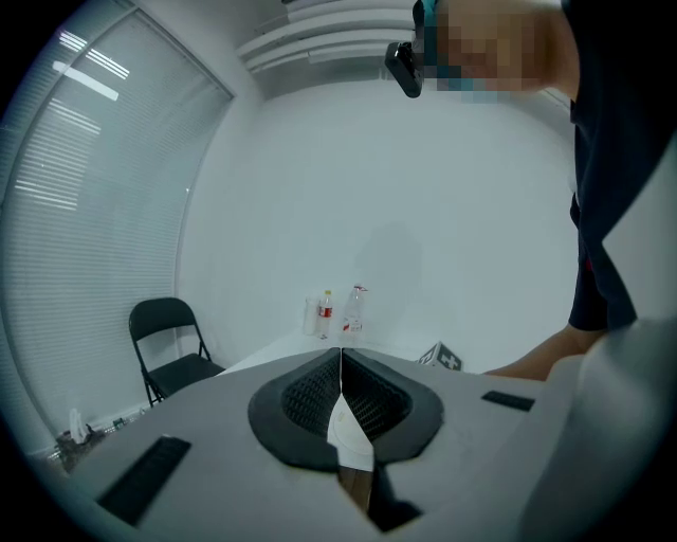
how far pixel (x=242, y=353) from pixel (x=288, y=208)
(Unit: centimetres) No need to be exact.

101 cm

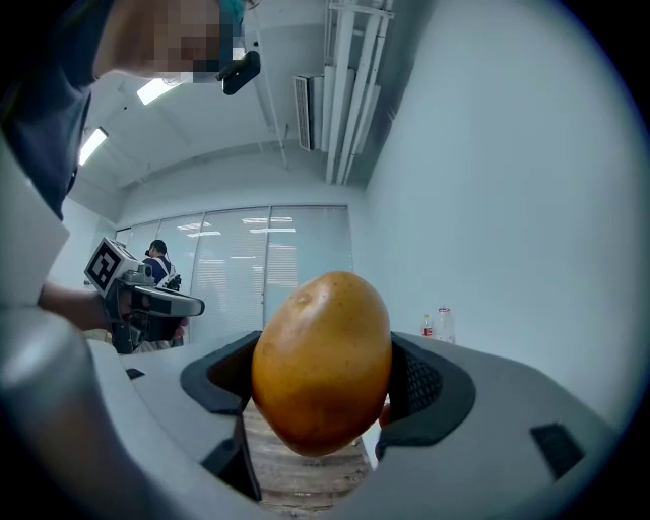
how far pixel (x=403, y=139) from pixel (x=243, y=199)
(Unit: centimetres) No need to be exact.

223 cm

